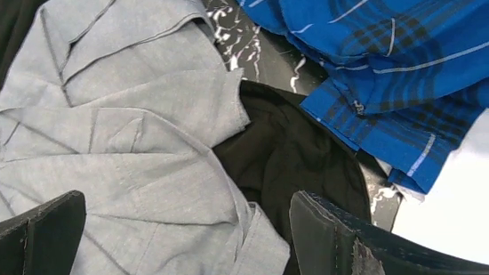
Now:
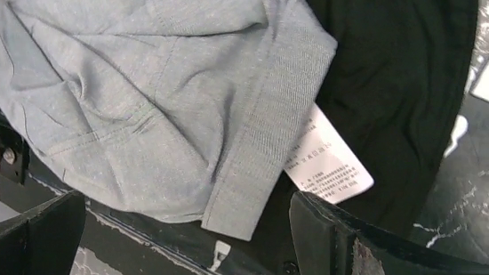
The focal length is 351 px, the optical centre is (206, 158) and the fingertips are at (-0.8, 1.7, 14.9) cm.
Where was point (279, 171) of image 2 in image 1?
out of view
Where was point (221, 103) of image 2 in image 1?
out of view
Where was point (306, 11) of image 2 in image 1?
[266, 221]
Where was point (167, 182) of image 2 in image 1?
out of view
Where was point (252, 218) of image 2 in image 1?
out of view
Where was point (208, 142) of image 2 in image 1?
out of view
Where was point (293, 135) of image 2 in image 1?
out of view
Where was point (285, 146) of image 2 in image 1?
out of view
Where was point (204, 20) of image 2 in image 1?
[182, 213]
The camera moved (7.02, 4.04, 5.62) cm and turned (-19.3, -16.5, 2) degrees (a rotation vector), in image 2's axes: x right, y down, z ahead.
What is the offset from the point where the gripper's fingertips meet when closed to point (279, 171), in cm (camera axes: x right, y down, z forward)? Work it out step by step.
Match in image 1: out of view, so can't triangulate
Depth ≈ 21.9 cm
Right of the camera = (x − centre x) × depth ÷ focal length = (279 − 206) × 21.9 ÷ 351 = 4.6 cm
Down from the camera = (y − centre y) × depth ÷ focal length = (171 − 158) × 21.9 ÷ 351 = 0.8 cm
From the fingertips = (right, down, depth) − fingertips = (4.6, 0.8, 21.9) − (-0.8, 1.7, 14.9) = (5.4, -0.9, 7.0) cm
If I closed now, would that point be between the fingertips? no
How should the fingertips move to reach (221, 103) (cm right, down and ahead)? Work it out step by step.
Match in image 1: out of view, so can't triangulate
Depth ≈ 24.6 cm
Right of the camera = (x − centre x) × depth ÷ focal length = (221 − 206) × 24.6 ÷ 351 = 1.1 cm
Down from the camera = (y − centre y) × depth ÷ focal length = (103 − 158) × 24.6 ÷ 351 = -3.9 cm
From the fingertips = (right, down, depth) − fingertips = (1.1, -3.9, 24.6) − (-0.8, 1.7, 14.9) = (1.9, -5.6, 9.7) cm
If I closed now, would that point be between the fingertips? no
